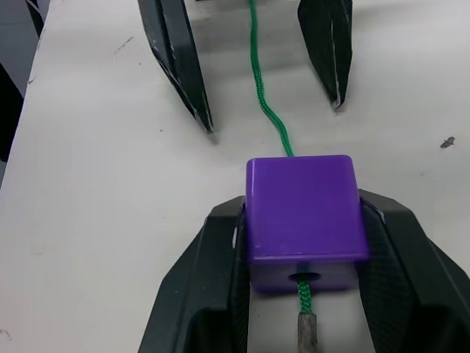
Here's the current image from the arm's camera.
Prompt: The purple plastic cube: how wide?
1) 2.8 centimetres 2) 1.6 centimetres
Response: 1

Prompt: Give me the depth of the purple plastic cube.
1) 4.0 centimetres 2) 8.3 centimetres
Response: 2

